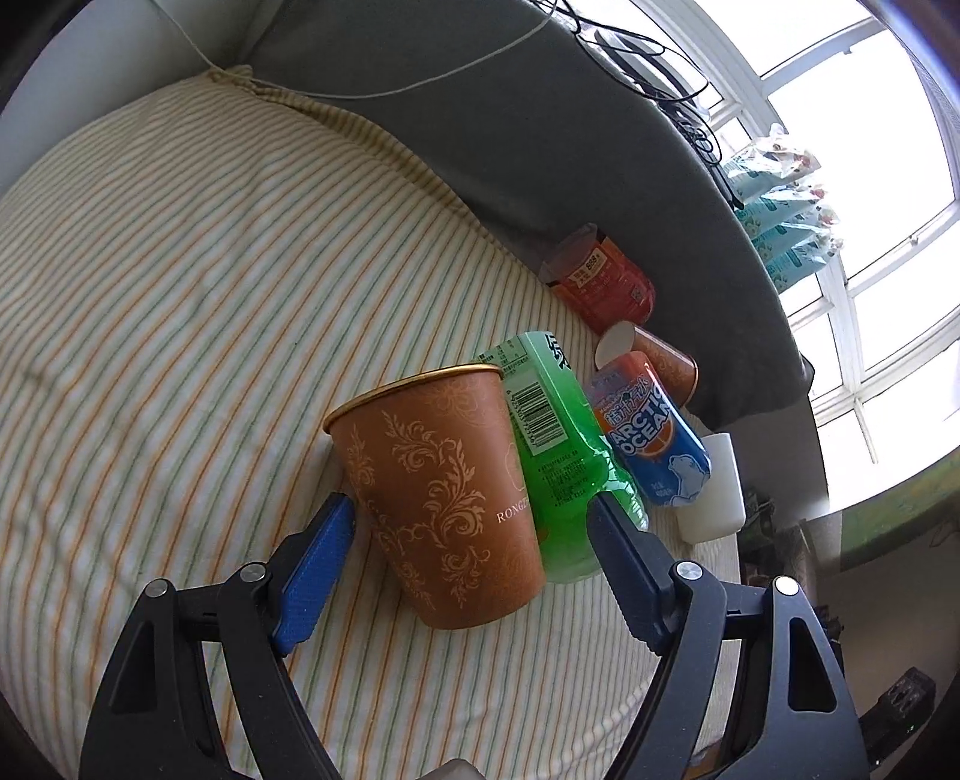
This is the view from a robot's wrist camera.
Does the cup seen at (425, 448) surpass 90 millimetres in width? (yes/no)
no
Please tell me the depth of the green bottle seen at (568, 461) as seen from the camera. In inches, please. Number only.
6.2
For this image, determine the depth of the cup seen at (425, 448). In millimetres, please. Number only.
110
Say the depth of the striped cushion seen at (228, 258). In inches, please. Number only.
5.8
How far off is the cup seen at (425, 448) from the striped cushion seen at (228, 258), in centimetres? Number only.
14.3
